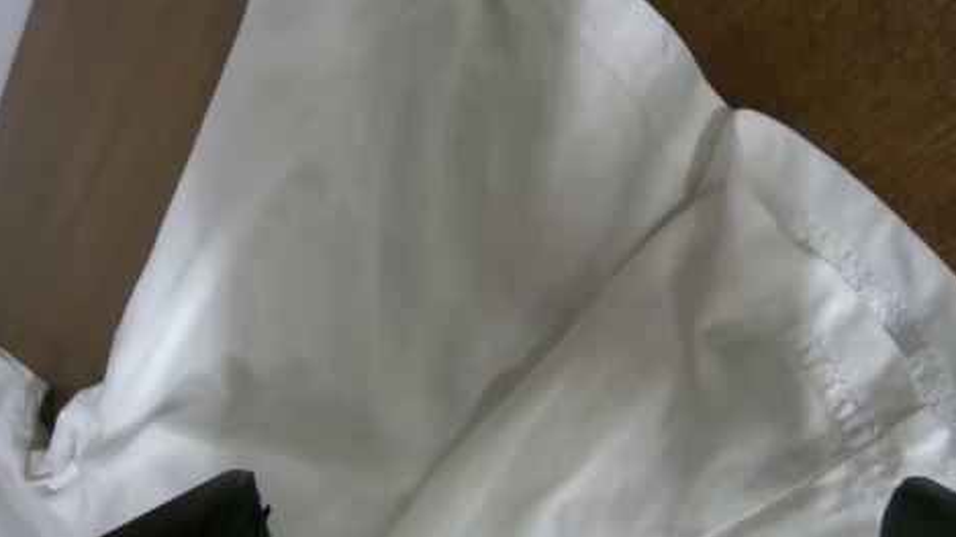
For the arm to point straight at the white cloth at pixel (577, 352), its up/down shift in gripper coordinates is 1.4 inches down.
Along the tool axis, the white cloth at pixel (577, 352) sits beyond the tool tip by 3.8 inches.
